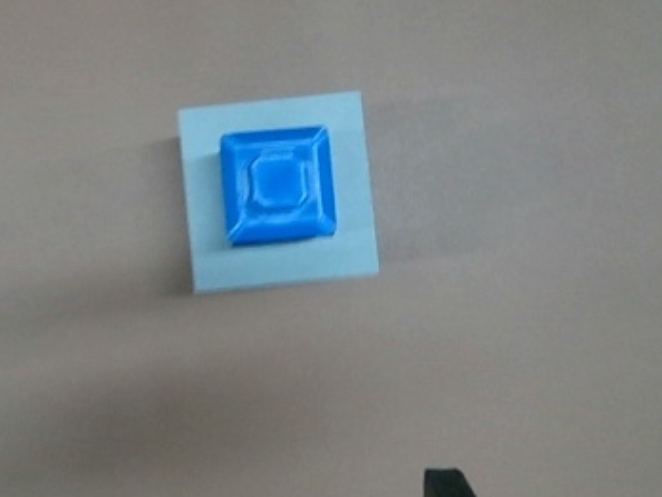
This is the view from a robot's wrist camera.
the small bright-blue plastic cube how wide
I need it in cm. I'd put it at 4.5 cm.
